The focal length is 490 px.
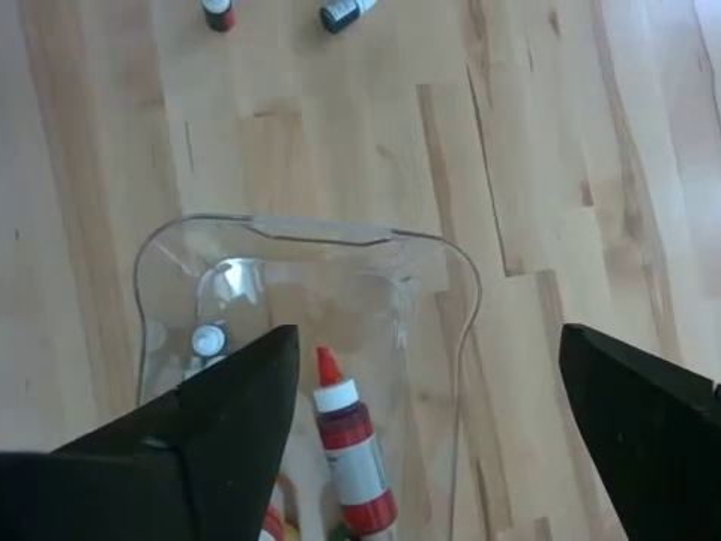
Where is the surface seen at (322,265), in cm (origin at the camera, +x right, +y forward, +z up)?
(-2.6, 34.5, 0.4)

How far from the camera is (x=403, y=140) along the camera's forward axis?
1.179 feet

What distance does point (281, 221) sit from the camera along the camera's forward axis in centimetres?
34.3

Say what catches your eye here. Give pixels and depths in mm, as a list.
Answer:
- red bottle [346, 436]: 305 mm

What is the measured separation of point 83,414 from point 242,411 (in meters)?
0.295

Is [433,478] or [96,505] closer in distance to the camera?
[96,505]

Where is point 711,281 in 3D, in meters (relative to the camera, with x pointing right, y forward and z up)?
(0.299, 0.393, -0.010)

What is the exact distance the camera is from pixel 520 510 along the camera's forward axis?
14.04 inches

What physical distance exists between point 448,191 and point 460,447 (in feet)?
0.617

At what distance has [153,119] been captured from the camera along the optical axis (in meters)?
0.334

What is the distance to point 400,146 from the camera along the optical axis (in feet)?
1.177

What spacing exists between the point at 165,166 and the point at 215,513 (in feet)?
0.997

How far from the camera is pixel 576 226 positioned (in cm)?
37.7

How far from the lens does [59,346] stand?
31.7cm

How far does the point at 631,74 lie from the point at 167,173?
1.230 feet

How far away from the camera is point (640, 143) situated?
390 mm

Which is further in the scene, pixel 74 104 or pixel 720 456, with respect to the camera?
pixel 74 104
